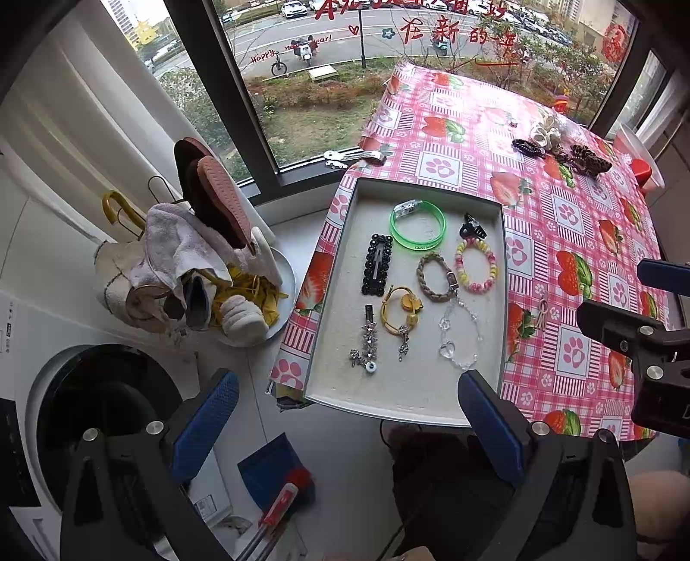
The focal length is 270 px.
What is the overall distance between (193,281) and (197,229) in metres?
0.32

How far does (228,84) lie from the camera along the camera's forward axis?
455mm

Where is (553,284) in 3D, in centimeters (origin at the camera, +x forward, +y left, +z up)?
(31.1, -30.7, 1.6)

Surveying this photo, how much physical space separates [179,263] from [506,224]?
1.774 feet

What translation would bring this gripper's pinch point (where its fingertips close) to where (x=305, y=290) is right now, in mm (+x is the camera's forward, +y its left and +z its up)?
(192, 51, 40)

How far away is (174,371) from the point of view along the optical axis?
2.345ft

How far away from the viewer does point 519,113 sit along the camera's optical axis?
0.44 metres

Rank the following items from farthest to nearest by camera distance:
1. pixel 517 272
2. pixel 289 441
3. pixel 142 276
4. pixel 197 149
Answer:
pixel 289 441, pixel 197 149, pixel 142 276, pixel 517 272

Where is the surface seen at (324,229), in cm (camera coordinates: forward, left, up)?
(35.3, 3.2, 8.9)

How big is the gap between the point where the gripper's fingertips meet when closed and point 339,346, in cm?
18.3

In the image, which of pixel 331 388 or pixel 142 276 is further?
pixel 142 276

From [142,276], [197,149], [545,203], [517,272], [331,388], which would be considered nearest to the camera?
[331,388]

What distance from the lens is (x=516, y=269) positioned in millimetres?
322

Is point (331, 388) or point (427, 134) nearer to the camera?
point (331, 388)

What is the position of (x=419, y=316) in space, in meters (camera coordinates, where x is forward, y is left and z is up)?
(0.312, -0.086, -0.026)

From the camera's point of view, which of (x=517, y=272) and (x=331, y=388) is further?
(x=517, y=272)

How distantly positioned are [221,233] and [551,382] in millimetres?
638

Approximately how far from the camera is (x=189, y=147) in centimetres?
44.1

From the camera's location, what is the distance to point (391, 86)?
0.46 metres

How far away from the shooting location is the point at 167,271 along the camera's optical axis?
1.425 feet

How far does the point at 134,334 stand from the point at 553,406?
0.87m

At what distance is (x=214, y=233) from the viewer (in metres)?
0.48

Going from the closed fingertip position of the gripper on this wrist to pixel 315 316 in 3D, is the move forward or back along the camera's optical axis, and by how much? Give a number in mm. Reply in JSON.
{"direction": "forward", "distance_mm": 193}

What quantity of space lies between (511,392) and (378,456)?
636mm

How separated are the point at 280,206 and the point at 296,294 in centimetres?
34.9

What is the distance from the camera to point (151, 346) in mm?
598

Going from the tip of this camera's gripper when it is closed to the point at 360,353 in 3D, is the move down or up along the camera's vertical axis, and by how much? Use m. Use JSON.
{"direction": "down", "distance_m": 0.033}
